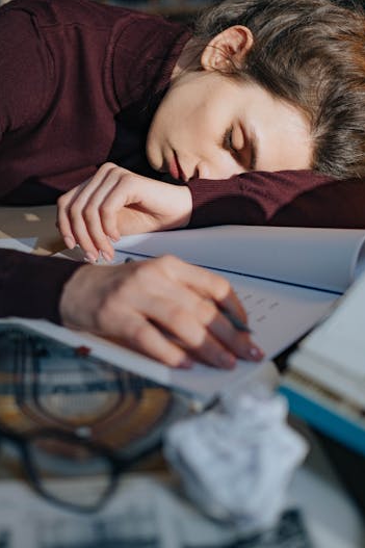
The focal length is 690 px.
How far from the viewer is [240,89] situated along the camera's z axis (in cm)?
91

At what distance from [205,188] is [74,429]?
0.48 metres

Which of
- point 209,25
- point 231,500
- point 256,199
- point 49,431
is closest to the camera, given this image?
point 231,500

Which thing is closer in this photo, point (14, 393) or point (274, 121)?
point (14, 393)

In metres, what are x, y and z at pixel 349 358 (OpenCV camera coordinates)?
(0.10, 0.05, 0.43)

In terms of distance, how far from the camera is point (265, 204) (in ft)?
2.84

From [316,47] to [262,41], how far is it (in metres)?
0.08

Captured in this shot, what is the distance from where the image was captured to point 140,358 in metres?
0.53

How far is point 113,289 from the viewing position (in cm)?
55

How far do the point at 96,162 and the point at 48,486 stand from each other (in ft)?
2.51

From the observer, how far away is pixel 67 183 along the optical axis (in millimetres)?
1066

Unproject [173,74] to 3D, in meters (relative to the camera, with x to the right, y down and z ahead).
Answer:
(-0.01, -0.30, 1.03)

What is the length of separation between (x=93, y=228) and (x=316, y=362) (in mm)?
371

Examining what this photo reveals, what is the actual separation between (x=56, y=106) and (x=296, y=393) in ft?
2.35

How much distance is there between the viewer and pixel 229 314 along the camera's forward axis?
0.56m

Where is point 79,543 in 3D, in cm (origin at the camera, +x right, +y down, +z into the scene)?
(-5, 14, 36)

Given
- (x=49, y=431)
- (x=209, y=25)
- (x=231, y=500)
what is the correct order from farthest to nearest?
(x=209, y=25)
(x=49, y=431)
(x=231, y=500)

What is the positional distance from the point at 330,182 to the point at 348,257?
26 centimetres

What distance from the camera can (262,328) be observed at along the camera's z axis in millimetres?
590

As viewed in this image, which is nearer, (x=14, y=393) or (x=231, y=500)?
(x=231, y=500)

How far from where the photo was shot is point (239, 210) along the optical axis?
0.86m

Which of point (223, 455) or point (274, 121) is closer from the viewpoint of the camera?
point (223, 455)

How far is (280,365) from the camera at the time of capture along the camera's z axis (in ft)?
1.82
